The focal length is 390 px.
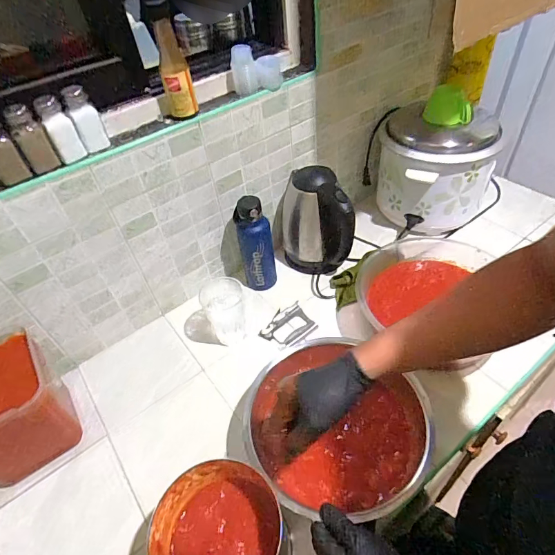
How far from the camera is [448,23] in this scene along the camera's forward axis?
2.940 feet

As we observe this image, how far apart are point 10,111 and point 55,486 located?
0.58m

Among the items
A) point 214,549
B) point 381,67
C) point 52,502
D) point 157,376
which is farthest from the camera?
point 381,67

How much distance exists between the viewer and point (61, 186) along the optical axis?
60.0 cm

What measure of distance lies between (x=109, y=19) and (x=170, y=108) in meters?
0.15

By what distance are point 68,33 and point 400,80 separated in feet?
2.50

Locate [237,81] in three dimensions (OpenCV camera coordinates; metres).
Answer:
(-0.074, -0.364, 0.717)

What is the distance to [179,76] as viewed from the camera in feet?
2.01

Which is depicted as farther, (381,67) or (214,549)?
(381,67)

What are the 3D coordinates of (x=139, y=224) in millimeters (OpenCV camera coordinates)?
(-255, -97, 712)

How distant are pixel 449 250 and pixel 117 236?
665mm

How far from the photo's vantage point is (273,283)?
87.9 cm

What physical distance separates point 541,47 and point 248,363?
3.892ft

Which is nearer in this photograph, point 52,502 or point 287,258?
point 52,502

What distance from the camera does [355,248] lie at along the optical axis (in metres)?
0.91

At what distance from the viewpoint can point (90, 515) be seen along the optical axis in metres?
0.61

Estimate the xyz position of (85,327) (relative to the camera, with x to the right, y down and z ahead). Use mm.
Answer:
(-384, 100, 770)

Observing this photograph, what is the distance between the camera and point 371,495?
54.7 centimetres

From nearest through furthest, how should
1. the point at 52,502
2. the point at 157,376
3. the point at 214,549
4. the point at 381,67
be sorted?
1. the point at 214,549
2. the point at 52,502
3. the point at 157,376
4. the point at 381,67

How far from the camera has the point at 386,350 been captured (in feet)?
1.46

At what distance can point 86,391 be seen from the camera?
744 mm

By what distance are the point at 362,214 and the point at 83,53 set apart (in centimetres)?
71.9

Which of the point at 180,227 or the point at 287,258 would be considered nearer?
the point at 180,227
